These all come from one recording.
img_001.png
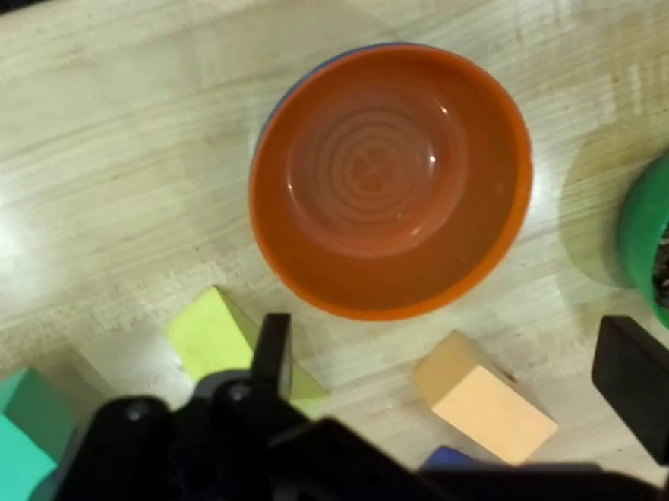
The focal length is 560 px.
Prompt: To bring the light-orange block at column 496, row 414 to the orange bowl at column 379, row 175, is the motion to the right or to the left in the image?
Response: Left

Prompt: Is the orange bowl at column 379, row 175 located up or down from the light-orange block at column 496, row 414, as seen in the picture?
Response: Up

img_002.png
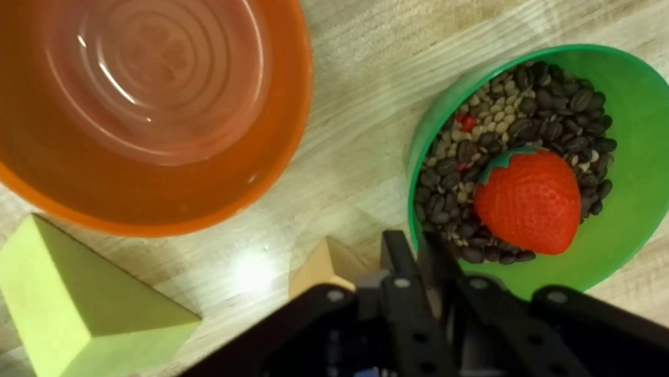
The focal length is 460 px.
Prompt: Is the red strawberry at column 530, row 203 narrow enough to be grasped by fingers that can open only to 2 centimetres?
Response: No

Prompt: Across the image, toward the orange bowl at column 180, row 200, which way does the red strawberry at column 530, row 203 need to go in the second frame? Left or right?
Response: Left

